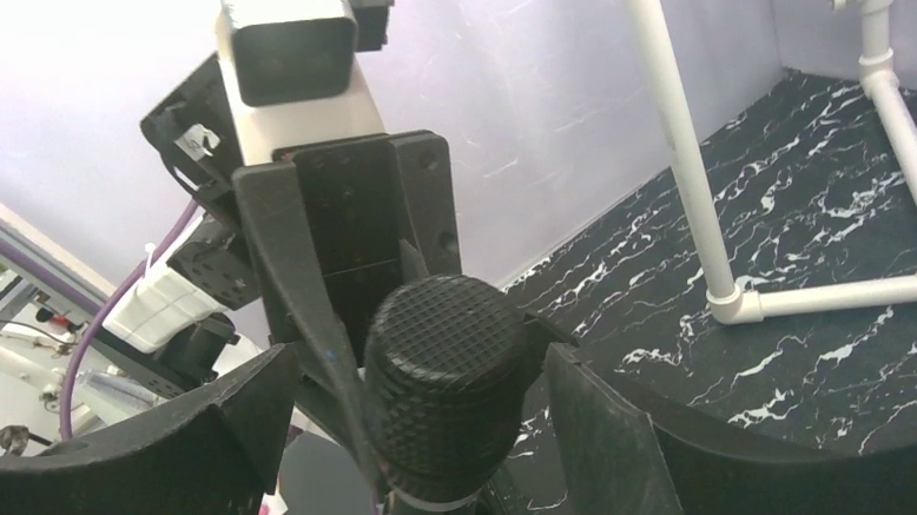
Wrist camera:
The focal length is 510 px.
Q: How much lateral travel brings the tool tip in line with the small black microphone?
A: Right: 1.1 cm
